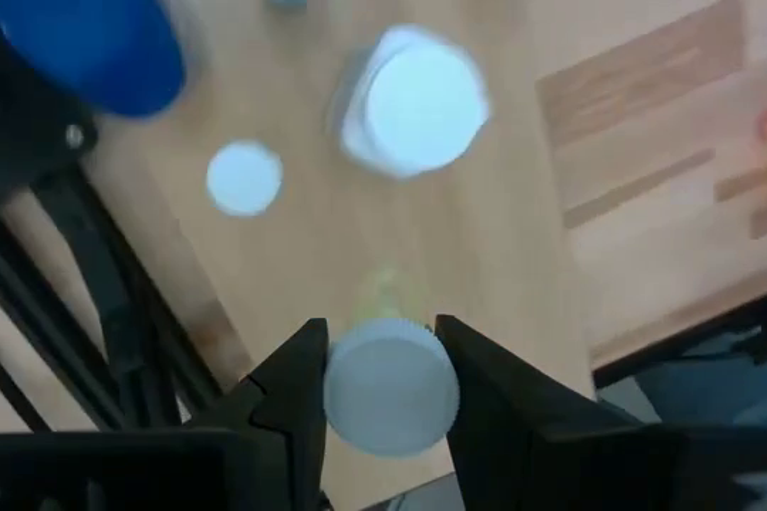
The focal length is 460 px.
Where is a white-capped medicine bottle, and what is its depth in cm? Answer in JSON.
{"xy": [389, 386], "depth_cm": 8.5}
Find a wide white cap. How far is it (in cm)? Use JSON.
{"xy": [415, 104], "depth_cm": 14.4}
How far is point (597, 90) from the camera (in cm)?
28.5
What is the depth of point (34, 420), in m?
0.297
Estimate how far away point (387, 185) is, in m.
0.240
